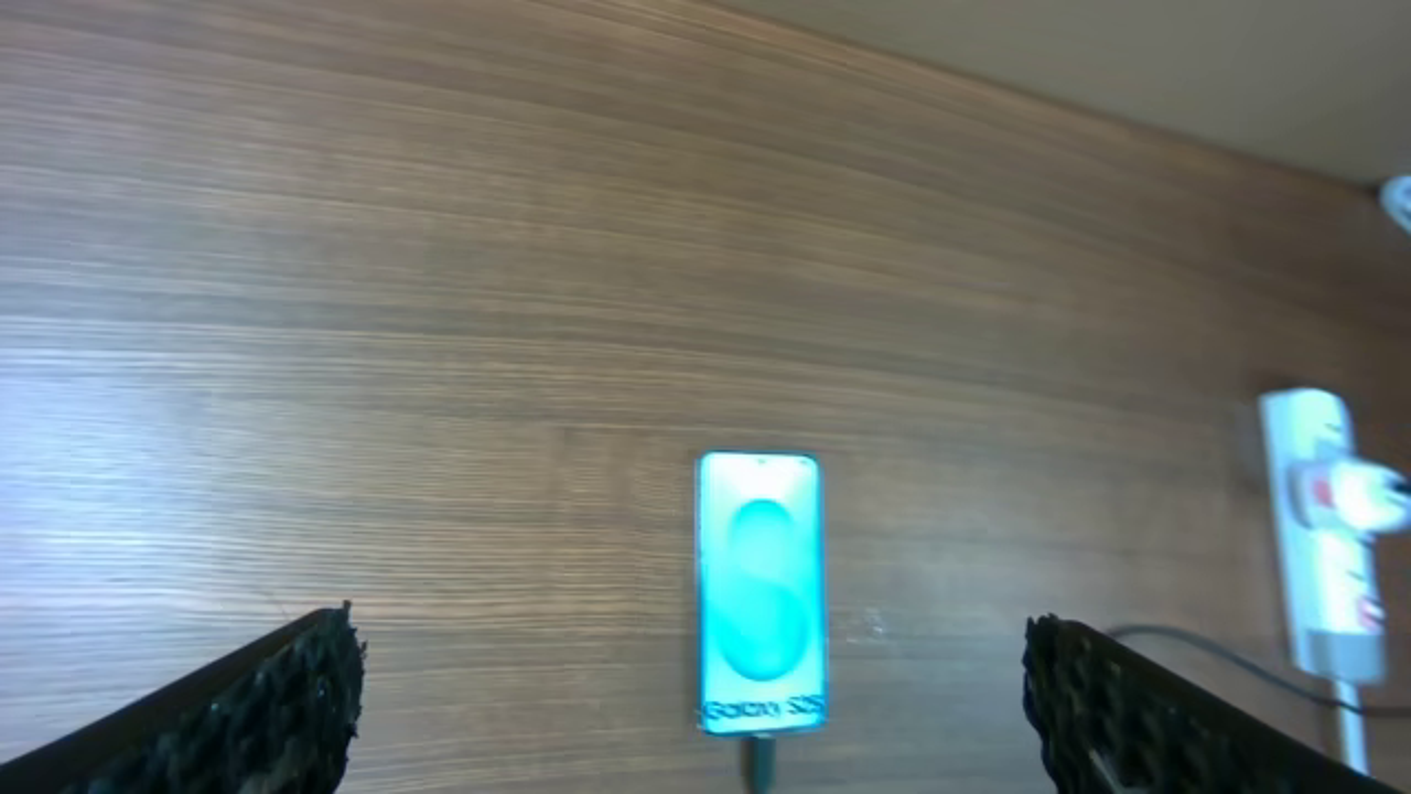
Operator: Does the phone seen at x=757, y=486 fit in 9 centimeters of space side to side? (Y/N)
Robot: Y
Operator: Whats the length of the phone seen at x=757, y=486
Robot: 14.5 centimeters
